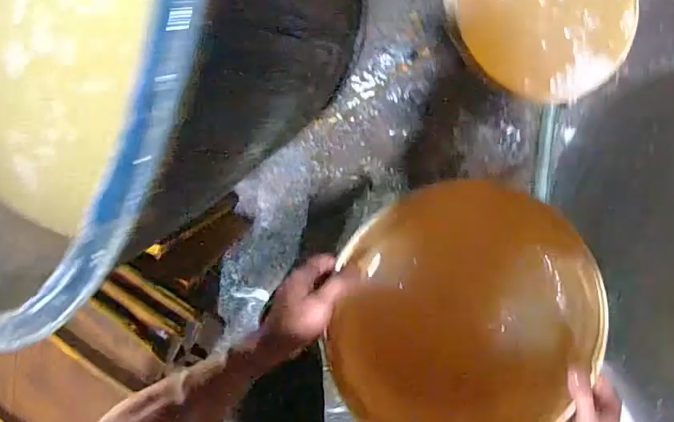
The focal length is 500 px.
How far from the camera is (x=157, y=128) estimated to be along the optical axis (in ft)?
0.775

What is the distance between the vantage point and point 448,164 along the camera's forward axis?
111.3 centimetres

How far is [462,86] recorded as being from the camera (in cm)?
104.9

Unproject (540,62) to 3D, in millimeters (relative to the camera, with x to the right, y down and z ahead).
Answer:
(303, -218, 671)

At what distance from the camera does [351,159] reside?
1.127m

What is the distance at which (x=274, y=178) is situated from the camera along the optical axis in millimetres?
1152

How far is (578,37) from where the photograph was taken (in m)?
0.645

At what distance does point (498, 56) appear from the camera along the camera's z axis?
68.0 cm

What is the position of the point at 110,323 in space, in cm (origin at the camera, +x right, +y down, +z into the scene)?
(-29.7, 15.2, 58.6)

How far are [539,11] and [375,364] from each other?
54.2 cm

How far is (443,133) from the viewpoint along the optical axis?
1.088 m

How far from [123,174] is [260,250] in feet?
3.231

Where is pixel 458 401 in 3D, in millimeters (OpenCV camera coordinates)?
(146, 247, 585)

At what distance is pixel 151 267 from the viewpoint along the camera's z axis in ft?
4.108

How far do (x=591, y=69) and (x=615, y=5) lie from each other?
0.112 m
